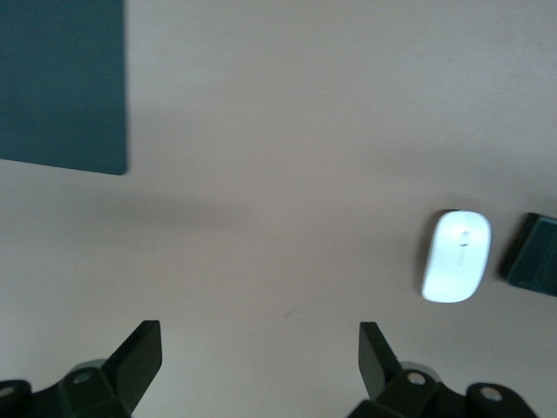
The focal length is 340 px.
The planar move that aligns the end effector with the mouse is 199 mm to the right and 15 mm up.
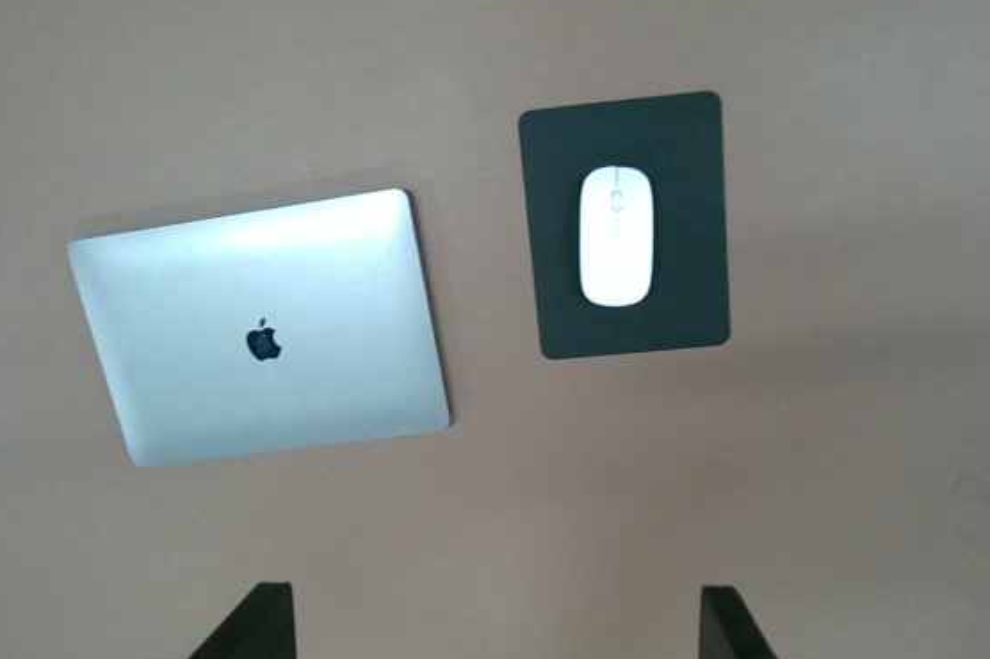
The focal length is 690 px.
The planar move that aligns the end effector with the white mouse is 69 mm to the right and 143 mm up.
